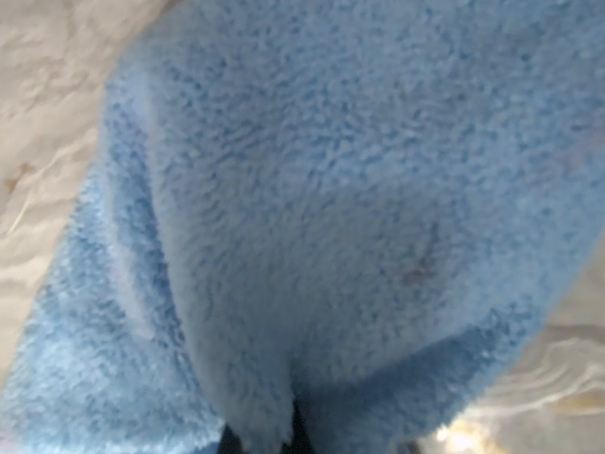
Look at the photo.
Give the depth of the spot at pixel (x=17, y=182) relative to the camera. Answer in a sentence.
That's 98 millimeters.
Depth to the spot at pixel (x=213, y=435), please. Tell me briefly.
87 millimeters.
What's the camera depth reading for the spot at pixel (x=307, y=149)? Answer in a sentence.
It's 81 millimeters away.
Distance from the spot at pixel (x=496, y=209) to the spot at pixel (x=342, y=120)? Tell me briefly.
Estimated: 39 millimeters.
